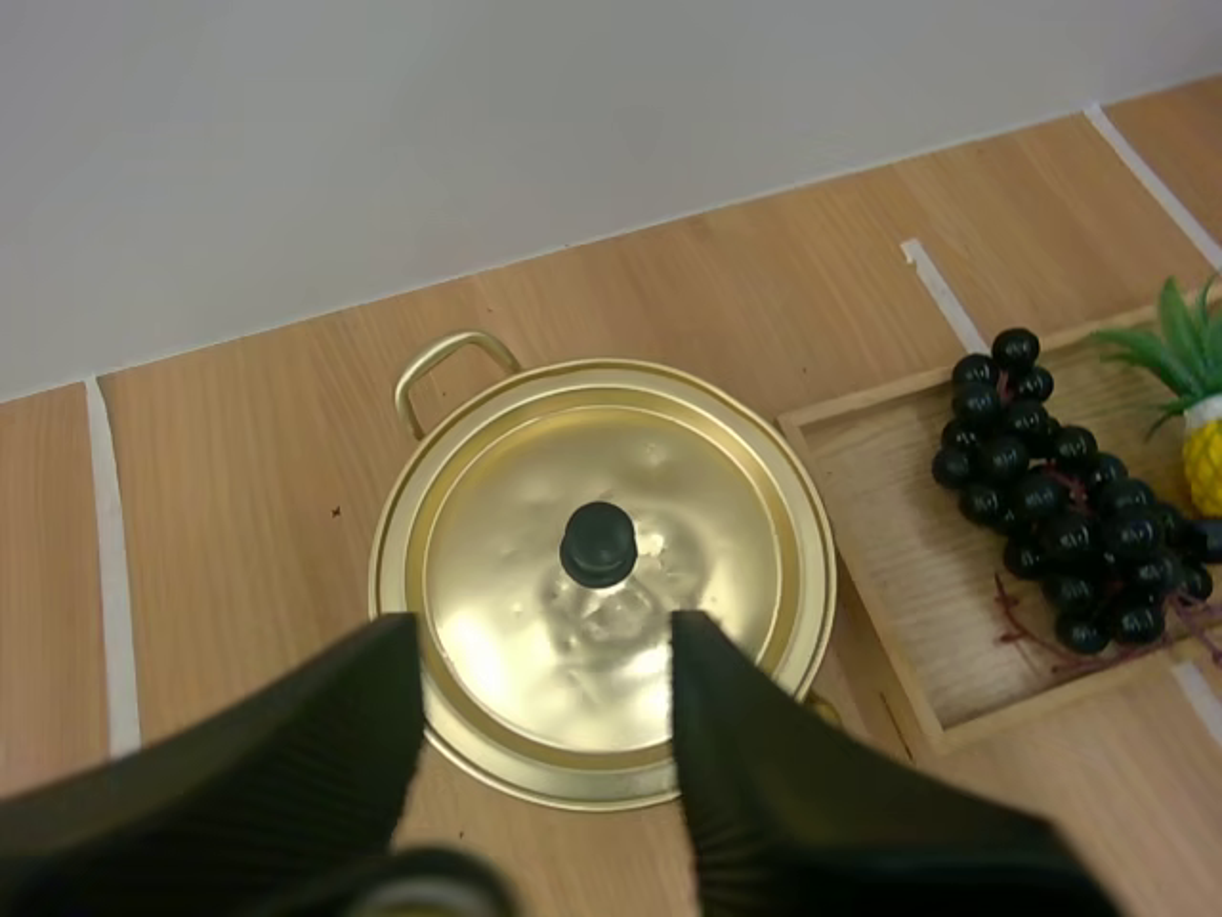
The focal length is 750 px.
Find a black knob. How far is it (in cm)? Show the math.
Pixel: (600, 539)
Endpoints: (598, 503), (598, 587)
Apparent size = 587 - 503 = 84 px
Real size: about 3.0 cm
Distance from the camera = focal length * real size / apparent size = 750 * 3.0 / 84 = 26.8 cm
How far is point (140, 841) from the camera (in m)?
0.057
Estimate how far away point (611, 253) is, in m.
0.429
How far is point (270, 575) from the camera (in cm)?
34.9
